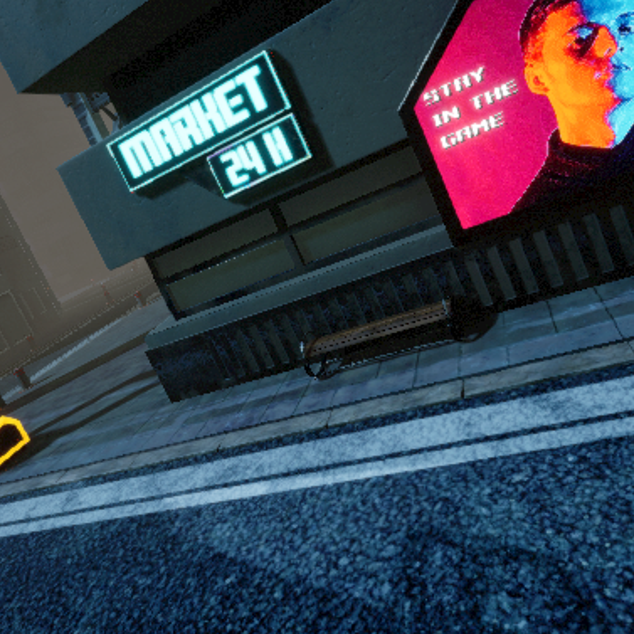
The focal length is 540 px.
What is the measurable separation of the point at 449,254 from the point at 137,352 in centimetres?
799

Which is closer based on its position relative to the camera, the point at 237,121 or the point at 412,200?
the point at 237,121

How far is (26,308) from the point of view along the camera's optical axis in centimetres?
2502

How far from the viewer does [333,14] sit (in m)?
5.02

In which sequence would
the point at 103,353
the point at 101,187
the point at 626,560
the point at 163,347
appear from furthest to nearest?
the point at 103,353 > the point at 163,347 > the point at 101,187 > the point at 626,560

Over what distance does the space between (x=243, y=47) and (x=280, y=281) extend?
10.1 feet

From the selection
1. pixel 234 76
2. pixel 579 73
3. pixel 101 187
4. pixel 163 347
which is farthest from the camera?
pixel 163 347

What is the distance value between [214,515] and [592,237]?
4.20m

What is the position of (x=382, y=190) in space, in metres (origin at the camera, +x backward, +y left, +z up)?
(-5.86, -0.69, 1.40)

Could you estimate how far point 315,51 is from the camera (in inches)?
204

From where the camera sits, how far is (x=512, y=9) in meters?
4.70

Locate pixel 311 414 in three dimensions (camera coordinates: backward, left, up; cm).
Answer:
(-544, 8, -93)

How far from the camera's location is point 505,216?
532 cm

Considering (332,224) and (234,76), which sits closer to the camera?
(234,76)

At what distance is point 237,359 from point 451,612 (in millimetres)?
4363

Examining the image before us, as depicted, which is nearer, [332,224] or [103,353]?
[332,224]

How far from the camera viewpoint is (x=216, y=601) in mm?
3607

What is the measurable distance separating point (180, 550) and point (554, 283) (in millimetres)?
4169

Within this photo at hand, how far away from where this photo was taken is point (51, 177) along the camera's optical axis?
155ft

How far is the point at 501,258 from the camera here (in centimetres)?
554

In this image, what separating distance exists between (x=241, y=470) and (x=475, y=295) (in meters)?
2.92

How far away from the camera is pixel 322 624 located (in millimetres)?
3130

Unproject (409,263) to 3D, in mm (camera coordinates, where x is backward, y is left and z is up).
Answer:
(-5789, -944, 595)
